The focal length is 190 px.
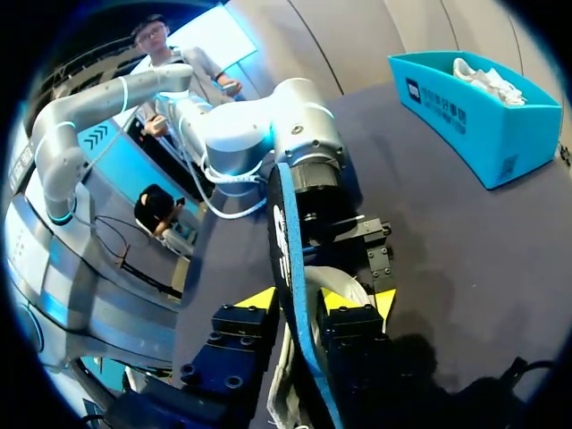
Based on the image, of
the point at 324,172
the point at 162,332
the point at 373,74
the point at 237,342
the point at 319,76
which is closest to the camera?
the point at 237,342

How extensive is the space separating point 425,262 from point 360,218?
105mm

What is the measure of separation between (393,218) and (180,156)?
267.0 cm

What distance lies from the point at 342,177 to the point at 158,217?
164.7 centimetres

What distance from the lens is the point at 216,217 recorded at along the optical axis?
1.558 feet

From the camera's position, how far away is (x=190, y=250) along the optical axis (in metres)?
1.654

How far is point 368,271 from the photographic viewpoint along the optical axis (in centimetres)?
21.8

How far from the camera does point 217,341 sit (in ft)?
0.220

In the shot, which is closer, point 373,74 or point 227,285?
point 227,285

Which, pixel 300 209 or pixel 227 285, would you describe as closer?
pixel 300 209

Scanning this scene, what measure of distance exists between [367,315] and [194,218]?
6.164 ft

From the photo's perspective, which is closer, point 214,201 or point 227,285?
point 227,285

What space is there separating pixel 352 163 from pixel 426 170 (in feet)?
0.473

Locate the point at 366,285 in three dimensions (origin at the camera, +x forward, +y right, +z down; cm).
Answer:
(20.5, 8.1, 7.8)

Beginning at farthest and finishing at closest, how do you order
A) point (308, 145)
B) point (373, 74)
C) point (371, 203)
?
point (373, 74) > point (371, 203) > point (308, 145)

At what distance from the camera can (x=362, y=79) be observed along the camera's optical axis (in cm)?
121.7

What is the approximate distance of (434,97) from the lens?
0.726 feet

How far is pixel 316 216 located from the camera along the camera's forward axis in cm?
15.7

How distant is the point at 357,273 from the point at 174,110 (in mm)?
539

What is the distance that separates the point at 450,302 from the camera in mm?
143

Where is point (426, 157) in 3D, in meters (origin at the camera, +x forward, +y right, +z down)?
(0.264, 0.225, -0.109)

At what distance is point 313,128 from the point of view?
0.694 ft

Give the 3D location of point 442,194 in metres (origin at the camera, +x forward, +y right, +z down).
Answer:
(0.216, 0.211, -0.037)
